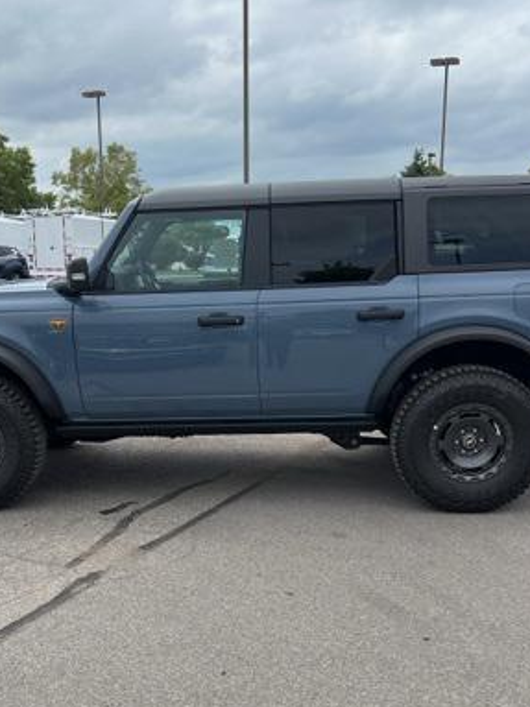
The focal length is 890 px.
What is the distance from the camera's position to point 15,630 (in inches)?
142

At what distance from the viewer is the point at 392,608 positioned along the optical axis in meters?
3.87

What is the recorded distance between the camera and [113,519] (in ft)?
17.1

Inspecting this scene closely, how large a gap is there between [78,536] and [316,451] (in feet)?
8.52

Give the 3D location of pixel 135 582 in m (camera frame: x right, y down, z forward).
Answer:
(-0.62, 1.09, 4.15)

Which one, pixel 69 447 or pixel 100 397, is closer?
pixel 100 397

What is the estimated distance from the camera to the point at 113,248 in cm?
540

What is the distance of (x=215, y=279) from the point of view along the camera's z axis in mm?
5413

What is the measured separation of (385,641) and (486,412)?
2.13 meters

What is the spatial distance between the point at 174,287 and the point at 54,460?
213 cm

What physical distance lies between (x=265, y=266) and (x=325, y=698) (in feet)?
9.54

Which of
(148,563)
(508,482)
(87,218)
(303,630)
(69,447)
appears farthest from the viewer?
(87,218)

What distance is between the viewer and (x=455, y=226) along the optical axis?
17.6ft

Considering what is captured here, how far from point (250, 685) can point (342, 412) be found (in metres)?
2.50

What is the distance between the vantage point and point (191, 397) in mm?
5395

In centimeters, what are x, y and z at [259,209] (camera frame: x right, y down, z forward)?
(-4, -85, 542)

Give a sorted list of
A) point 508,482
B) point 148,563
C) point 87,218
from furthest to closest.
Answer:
point 87,218
point 508,482
point 148,563

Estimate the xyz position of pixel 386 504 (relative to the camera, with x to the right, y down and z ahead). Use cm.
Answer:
(76, 94, 552)

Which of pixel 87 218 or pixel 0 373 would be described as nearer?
pixel 0 373

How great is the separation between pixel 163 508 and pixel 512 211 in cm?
272

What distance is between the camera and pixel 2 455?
5355 mm

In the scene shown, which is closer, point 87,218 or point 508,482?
point 508,482

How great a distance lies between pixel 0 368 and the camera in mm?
5428
